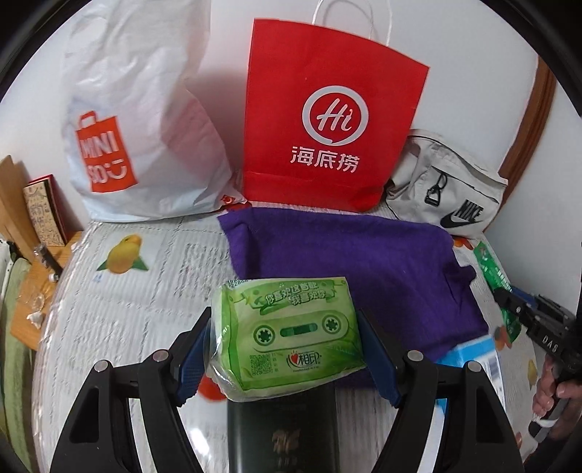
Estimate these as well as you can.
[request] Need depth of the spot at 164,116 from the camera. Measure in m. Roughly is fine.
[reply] 0.16 metres
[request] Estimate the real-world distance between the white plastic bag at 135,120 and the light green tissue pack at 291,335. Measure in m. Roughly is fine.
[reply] 0.22 metres
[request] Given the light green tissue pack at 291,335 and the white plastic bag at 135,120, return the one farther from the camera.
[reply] the white plastic bag
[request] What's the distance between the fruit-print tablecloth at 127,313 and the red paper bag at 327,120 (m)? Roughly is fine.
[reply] 0.33 metres
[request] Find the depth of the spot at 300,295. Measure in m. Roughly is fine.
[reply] 0.10 metres
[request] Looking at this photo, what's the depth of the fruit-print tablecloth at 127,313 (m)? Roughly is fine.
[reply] 0.20 metres
